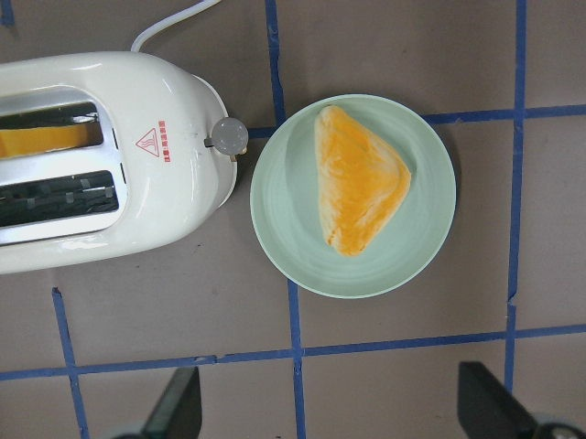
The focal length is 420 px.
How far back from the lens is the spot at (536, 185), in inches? 17.0 inches
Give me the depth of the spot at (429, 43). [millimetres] 401 millimetres
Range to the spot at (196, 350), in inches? 17.9 inches
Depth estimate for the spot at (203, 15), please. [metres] 0.389 metres
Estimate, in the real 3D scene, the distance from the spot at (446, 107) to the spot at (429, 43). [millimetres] 62 millimetres
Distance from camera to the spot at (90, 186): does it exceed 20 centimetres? yes
